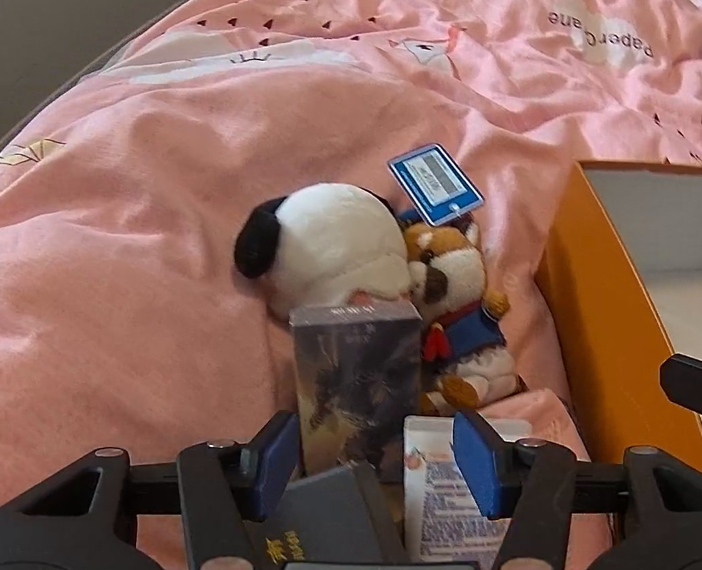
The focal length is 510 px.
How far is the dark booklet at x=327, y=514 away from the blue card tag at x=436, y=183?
approx 8.4 inches
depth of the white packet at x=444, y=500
About 8.3 inches from the camera.
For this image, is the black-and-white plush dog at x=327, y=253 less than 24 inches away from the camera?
Yes
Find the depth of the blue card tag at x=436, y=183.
About 12.5 inches.
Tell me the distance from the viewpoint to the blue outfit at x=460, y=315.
The blue outfit at x=460, y=315 sits about 11.4 inches away.
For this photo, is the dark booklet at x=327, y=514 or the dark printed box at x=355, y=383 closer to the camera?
It looks like the dark booklet is nearer.
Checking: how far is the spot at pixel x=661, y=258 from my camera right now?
14.9 inches, roughly.
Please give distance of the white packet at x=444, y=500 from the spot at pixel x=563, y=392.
Somewhere around 5.7 inches.
